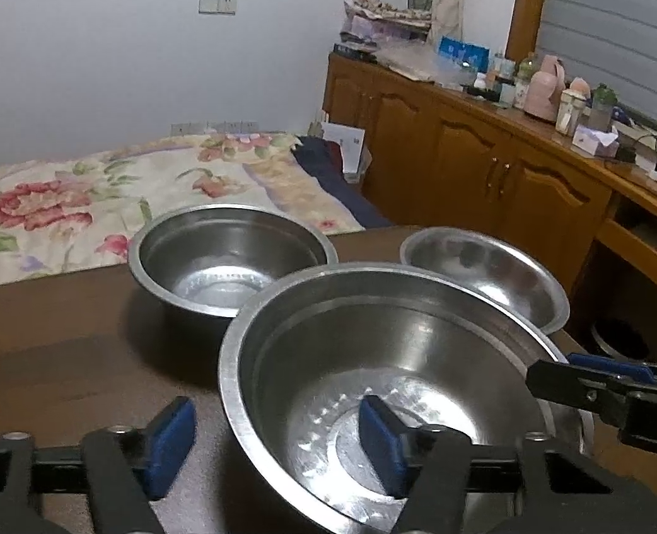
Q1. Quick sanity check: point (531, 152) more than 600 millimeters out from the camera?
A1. Yes

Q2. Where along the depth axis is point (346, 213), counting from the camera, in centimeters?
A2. 110.8 centimeters

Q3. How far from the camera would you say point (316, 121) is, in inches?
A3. 92.7 inches

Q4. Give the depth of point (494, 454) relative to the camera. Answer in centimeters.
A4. 9.1 centimeters

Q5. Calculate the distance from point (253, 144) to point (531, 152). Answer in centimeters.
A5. 84.4 centimeters

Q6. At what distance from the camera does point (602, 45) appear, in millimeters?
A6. 1439 millimeters

